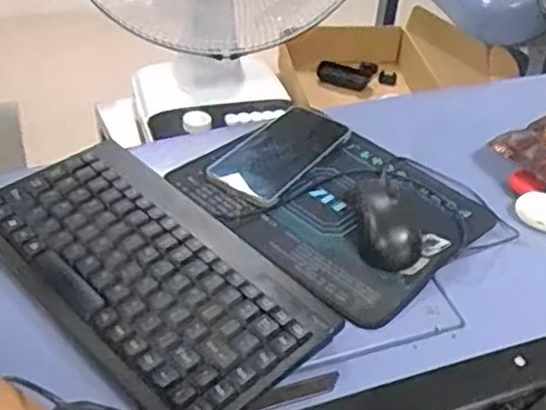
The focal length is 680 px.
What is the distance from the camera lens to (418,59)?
1.44 meters

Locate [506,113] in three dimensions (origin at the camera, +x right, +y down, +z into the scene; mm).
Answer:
(277, -108, 791)

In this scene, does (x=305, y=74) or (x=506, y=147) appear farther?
(x=305, y=74)

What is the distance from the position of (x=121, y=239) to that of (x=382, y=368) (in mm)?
225

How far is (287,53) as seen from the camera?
134.8 cm

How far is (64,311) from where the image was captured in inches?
19.83

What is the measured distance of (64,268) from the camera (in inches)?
20.76

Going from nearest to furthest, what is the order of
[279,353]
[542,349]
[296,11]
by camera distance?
[279,353], [542,349], [296,11]

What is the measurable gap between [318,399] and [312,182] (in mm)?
241

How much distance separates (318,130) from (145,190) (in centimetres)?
20.2

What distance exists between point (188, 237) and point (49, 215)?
114 mm

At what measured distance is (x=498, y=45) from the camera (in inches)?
61.38

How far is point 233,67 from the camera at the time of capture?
118.6 centimetres

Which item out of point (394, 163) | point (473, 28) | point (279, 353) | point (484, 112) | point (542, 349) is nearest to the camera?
point (279, 353)

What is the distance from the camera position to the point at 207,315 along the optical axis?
49.4 cm

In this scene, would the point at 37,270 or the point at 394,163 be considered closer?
the point at 37,270

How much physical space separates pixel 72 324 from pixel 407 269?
0.882ft

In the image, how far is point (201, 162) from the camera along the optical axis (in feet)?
2.20

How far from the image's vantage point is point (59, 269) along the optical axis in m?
0.53

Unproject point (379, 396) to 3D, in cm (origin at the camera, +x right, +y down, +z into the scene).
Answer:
(7.6, 13.6, 48.2)

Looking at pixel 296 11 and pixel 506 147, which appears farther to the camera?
pixel 296 11

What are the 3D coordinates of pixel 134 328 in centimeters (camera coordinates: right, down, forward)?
(-9.6, 8.6, 48.6)

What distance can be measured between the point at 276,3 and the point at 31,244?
0.64 metres
